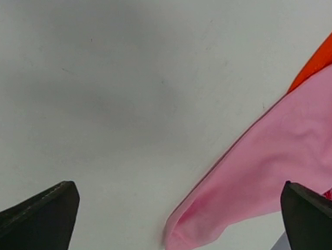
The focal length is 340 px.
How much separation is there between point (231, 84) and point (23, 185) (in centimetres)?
17.4

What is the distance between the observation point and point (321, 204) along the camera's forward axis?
0.353 feet

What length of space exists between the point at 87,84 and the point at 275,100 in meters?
0.175

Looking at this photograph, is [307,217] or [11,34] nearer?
[307,217]

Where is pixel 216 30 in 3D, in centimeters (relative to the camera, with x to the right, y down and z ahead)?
(3.6, -6.7, 24.9)

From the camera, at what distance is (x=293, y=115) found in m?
0.319

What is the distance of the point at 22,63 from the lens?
0.199 meters

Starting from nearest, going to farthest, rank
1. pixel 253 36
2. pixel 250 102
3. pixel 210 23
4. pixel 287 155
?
1. pixel 210 23
2. pixel 253 36
3. pixel 250 102
4. pixel 287 155

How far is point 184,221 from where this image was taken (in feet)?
1.016

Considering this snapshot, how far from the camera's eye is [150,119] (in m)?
0.257

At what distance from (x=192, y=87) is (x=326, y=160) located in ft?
0.569

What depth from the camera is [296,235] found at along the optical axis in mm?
125

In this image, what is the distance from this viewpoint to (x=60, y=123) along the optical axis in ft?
0.741

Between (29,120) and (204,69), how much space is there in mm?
129

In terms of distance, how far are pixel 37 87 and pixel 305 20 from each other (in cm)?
21.7

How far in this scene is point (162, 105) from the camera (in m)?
0.257

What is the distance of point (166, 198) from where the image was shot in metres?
0.303

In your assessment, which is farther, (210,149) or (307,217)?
(210,149)

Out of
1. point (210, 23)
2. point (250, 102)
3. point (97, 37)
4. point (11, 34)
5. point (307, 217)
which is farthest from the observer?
point (250, 102)

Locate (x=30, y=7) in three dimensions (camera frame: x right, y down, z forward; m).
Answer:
(-0.073, -0.063, 0.188)

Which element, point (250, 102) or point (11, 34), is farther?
point (250, 102)

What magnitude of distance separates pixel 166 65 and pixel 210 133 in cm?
7.9

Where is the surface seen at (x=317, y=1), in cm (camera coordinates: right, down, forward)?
(12.5, -10.2, 28.1)
